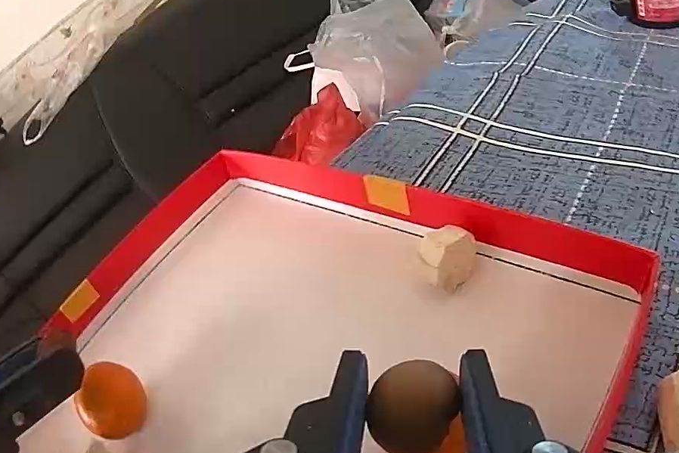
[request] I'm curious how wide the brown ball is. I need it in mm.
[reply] Around 22mm
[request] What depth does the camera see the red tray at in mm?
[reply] Around 160mm
